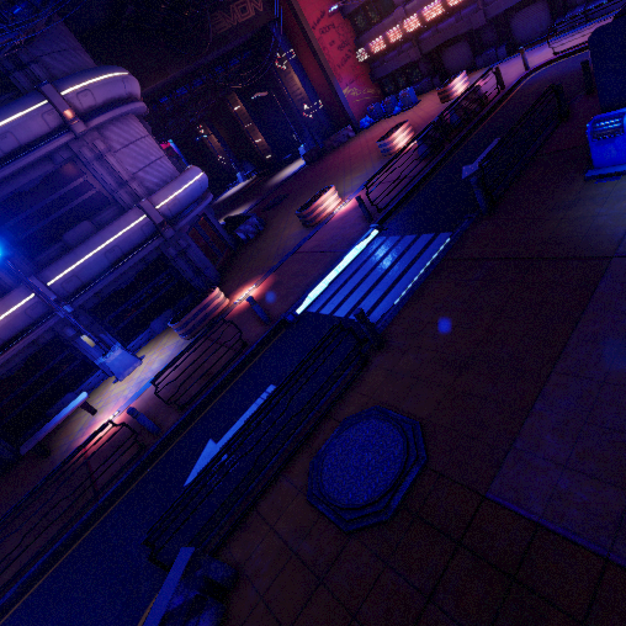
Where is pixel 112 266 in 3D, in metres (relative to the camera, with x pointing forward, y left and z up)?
(16.44, 7.91, 1.85)

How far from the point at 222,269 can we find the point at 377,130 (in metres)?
15.6

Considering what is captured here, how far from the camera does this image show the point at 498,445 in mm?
5371

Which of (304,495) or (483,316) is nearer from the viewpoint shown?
(304,495)

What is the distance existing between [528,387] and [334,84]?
2916 centimetres

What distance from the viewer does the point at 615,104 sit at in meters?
8.67

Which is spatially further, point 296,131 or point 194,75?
point 296,131

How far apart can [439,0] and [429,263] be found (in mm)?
22377

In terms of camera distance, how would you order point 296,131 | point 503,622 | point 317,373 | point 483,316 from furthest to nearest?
point 296,131 → point 317,373 → point 483,316 → point 503,622

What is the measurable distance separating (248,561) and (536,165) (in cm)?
1194

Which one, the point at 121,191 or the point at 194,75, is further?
the point at 194,75

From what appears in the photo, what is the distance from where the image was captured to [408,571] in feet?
15.9

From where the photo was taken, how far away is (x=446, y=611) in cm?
431

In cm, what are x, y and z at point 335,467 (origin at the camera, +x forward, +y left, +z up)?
(660, -40, -258)

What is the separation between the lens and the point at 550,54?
1866 centimetres

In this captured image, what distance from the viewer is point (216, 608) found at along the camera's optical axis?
19.1ft

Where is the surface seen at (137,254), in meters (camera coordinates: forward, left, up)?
(16.78, 7.11, 2.41)

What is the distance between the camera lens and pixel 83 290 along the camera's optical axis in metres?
16.0

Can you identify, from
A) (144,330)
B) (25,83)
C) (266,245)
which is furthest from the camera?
(266,245)

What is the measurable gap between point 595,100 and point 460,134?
551cm

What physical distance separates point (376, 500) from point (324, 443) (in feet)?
5.93

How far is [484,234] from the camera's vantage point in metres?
9.62

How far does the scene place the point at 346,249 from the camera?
45.3ft
